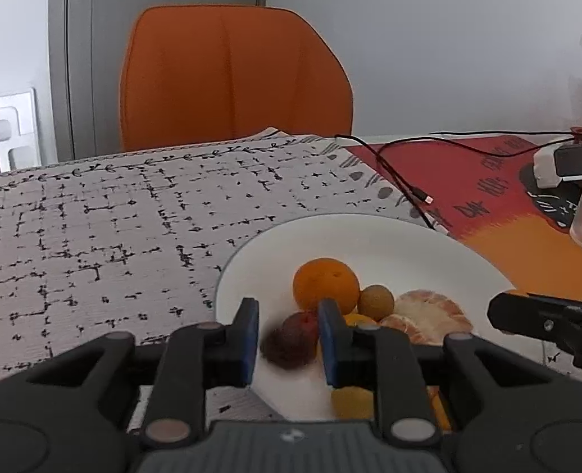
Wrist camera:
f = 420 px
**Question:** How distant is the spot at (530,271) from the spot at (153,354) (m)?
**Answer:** In the real scene, the spot at (153,354) and the spot at (530,271) are separated by 0.386 m, point to point.

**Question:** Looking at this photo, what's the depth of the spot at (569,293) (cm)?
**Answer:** The z-distance from the camera to the spot at (569,293) is 34.1 cm.

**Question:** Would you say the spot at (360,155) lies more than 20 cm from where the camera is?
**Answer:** Yes.

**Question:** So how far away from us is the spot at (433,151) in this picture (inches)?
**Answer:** In this image, the depth of the spot at (433,151) is roughly 23.6 in.

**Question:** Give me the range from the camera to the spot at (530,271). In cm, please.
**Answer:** Along the camera's viewing axis, the spot at (530,271) is 36.9 cm out.

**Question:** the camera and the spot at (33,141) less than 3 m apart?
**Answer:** Yes.

